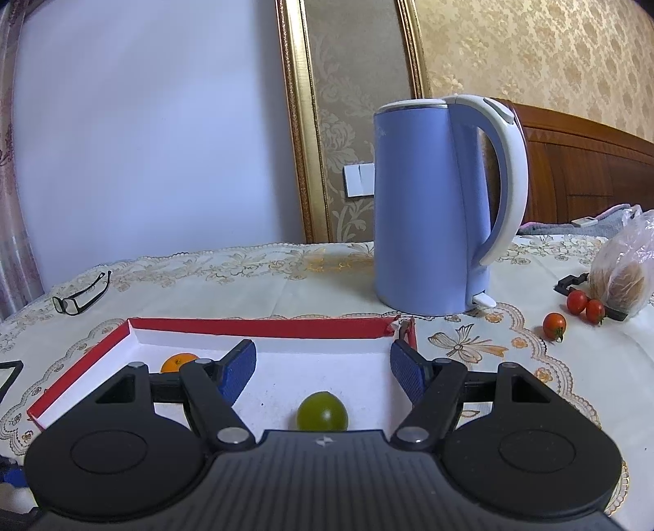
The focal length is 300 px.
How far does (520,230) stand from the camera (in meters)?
0.763

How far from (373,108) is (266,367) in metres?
0.752

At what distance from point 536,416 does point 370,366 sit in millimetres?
203

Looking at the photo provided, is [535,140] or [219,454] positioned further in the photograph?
[535,140]

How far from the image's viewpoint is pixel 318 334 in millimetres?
272

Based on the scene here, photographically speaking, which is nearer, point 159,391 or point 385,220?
point 159,391

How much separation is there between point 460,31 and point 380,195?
890 millimetres

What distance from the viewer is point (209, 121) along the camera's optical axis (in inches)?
31.97

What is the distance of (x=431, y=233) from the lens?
0.292 metres

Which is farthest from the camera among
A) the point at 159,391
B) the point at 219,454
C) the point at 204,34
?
the point at 204,34

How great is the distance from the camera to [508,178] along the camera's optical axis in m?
0.218

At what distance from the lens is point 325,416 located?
0.174 meters

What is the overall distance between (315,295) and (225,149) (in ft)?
2.206

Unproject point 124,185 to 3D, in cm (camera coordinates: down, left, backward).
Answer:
(-29.8, 68.1, -85.3)

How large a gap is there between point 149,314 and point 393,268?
34.5cm

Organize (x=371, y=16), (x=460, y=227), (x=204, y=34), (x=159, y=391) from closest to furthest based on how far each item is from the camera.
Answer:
(x=159, y=391) < (x=460, y=227) < (x=371, y=16) < (x=204, y=34)

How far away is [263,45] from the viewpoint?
73.3 cm

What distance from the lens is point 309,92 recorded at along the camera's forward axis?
0.715m

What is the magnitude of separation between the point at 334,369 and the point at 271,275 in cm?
25.8

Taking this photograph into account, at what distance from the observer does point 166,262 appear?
631 mm

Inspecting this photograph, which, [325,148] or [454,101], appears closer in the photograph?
[454,101]

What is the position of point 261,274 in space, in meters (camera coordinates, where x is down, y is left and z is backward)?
(0.003, 0.101, -0.491)

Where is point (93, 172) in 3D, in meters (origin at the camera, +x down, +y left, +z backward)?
(-0.360, 0.824, -0.822)
